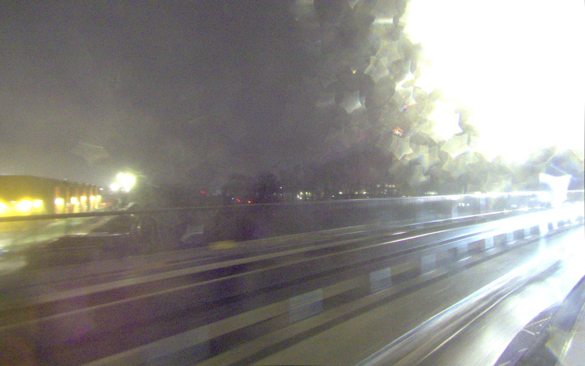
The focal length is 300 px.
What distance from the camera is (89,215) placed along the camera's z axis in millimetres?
4248

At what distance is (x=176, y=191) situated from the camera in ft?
198

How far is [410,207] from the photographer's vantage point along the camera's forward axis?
375 inches

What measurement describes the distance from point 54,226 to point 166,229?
81.3 metres

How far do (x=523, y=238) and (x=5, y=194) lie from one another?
92.5m

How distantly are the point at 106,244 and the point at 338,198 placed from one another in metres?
46.0

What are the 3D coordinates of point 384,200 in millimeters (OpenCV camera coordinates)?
(2745, 580, 8660)

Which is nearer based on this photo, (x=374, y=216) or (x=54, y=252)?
(x=374, y=216)

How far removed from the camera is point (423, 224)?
10.1 m

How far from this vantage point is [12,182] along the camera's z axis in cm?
6890

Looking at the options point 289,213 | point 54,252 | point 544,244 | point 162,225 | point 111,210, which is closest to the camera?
point 111,210

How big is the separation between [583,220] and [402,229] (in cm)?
794

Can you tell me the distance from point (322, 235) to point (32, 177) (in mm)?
69334

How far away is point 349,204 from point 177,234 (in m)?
69.2

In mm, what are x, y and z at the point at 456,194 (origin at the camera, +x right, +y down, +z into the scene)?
(6380, 559, 11462)

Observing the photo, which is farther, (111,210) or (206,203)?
(206,203)

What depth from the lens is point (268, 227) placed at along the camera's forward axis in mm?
79794

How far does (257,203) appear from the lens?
19.7 ft

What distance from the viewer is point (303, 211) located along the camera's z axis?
6833mm

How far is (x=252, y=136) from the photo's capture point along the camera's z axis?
2.23 metres

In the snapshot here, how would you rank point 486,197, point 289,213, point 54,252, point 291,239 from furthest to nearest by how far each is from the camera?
point 291,239 → point 54,252 → point 486,197 → point 289,213

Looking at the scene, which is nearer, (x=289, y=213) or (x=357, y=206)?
(x=289, y=213)

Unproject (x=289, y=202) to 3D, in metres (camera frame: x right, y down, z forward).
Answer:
(0.03, 0.49, 6.55)
